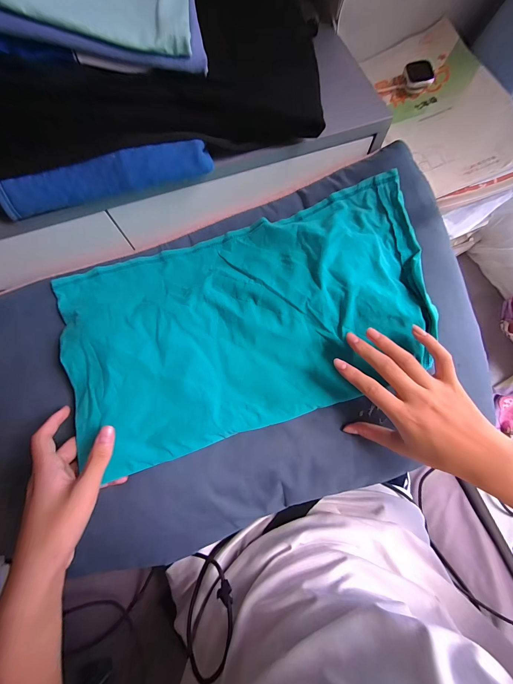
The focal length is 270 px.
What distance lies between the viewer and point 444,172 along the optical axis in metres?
0.390

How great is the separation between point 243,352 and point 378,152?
34.2 cm

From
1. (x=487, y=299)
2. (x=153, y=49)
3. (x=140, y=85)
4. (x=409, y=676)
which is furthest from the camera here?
(x=487, y=299)

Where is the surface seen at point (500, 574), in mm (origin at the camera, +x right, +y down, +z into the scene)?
(393, 374, 428)

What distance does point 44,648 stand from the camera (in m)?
0.227

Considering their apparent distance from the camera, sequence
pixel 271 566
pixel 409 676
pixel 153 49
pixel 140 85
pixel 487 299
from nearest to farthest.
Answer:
1. pixel 409 676
2. pixel 153 49
3. pixel 140 85
4. pixel 271 566
5. pixel 487 299

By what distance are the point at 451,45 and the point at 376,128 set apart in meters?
0.266

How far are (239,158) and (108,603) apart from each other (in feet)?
2.230

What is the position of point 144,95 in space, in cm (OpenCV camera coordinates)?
(-12.0, -26.4, 28.5)

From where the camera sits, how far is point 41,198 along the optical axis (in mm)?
296

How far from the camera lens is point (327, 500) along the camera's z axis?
0.391 metres

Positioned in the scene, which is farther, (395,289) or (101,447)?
(395,289)

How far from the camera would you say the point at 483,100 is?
0.409m

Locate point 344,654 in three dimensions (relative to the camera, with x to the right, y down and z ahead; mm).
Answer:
(72, 256, 218)

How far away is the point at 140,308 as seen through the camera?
1.156ft

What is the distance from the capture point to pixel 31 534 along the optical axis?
0.231 metres

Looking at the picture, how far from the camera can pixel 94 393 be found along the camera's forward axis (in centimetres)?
32.4

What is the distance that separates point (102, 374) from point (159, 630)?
0.431m

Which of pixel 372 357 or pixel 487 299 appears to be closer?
pixel 372 357

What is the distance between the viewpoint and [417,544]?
13.71 inches

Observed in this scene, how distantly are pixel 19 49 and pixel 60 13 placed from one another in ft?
0.165

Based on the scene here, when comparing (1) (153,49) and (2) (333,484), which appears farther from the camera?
(2) (333,484)

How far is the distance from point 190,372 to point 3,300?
304 mm
